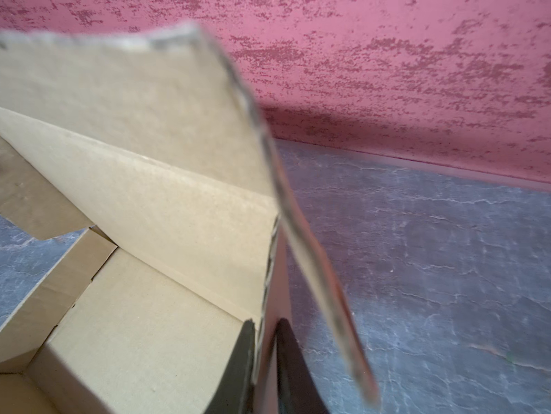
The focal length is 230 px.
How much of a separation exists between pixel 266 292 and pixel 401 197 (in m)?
0.287

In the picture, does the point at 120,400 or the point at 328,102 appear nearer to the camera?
the point at 120,400

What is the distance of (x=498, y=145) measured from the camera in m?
0.298

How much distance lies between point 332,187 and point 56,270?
1.146 feet

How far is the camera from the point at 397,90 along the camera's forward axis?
282 mm

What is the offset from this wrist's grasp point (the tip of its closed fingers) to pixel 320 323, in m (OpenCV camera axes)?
(0.051, 0.064, 0.150)

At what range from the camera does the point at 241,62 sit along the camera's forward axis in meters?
0.319

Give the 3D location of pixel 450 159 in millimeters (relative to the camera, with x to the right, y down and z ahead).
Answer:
(244, -62, 338)

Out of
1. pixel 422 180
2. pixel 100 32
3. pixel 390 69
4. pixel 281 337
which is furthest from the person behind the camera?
pixel 100 32

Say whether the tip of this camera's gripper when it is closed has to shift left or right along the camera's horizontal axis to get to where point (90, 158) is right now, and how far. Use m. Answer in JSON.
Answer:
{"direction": "left", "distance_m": 0.094}

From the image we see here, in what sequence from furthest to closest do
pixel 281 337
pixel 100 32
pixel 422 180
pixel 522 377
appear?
pixel 100 32 → pixel 422 180 → pixel 522 377 → pixel 281 337

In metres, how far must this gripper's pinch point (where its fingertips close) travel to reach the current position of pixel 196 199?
0.060

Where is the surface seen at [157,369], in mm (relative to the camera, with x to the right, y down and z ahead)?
(-121, 154, 231)

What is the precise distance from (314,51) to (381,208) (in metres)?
0.198

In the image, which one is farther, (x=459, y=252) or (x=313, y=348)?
(x=459, y=252)

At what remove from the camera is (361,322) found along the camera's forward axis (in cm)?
24.4

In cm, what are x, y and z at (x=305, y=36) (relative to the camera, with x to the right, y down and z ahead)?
(3.4, -18.3, 26.6)

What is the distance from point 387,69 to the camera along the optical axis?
0.267 metres

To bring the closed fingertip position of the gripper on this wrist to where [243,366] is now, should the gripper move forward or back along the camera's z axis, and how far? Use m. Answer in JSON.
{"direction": "back", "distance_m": 0.026}

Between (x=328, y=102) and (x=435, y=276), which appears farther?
(x=328, y=102)

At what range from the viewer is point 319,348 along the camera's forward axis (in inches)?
9.27

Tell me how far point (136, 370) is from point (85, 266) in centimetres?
13.3

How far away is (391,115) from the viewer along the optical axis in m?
0.310

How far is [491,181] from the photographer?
1.003ft

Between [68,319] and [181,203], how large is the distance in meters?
0.282

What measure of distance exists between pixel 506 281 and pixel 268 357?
0.288 meters

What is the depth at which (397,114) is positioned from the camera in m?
0.306
